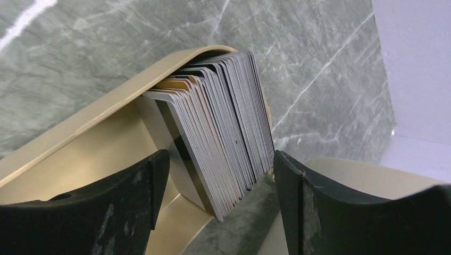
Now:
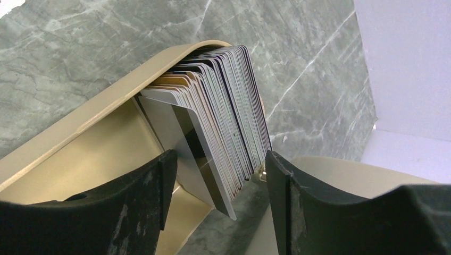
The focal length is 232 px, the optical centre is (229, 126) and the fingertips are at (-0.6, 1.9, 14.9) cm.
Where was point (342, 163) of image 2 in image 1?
[359, 166]
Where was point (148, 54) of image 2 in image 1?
[167, 53]
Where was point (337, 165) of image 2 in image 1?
[354, 168]
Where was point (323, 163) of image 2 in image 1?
[338, 166]
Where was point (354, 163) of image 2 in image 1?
[373, 166]
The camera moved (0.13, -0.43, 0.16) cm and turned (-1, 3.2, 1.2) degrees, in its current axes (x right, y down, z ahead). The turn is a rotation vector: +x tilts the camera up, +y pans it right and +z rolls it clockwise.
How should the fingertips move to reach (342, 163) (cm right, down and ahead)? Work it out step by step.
Same point in image 1: (359, 166)
Lens distortion: small
With the camera's turn undone = (359, 166) rotated by (1, -3.2, -1.2) degrees = (343, 158)
Parallax in y = 158 − 163 = -5 px, too small to triangulate
Depth by eye ≈ 18.8 cm
Right of the camera = (x − centre x) × depth ÷ focal length = (342 − 229) × 18.8 ÷ 232 = 9.2 cm
Down from the camera = (y − centre y) × depth ÷ focal length = (163 − 126) × 18.8 ÷ 232 = 3.0 cm
Offset = (right, down, depth) − fingertips = (9.2, 3.0, 18.8) − (-0.6, 1.9, 14.9) = (9.8, 1.1, 3.9) cm
Between the fingers? no
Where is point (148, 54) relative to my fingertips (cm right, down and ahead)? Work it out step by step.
Same point in image 1: (167, 53)
Lens distortion: small
With the camera's turn undone = (167, 53) rotated by (1, -3.2, -1.2) degrees = (151, 49)
Parallax in y = 49 − 54 = -5 px, too small to triangulate
Depth by eye ≈ 15.6 cm
Right of the camera = (x − centre x) × depth ÷ focal length = (148 − 229) × 15.6 ÷ 232 = -5.4 cm
Down from the camera = (y − centre y) × depth ÷ focal length = (54 − 126) × 15.6 ÷ 232 = -4.8 cm
Offset = (right, down, depth) − fingertips = (-5.4, -4.8, 15.6) − (-0.6, 1.9, 14.9) = (-4.8, -6.7, 0.7) cm
Between the fingers? no
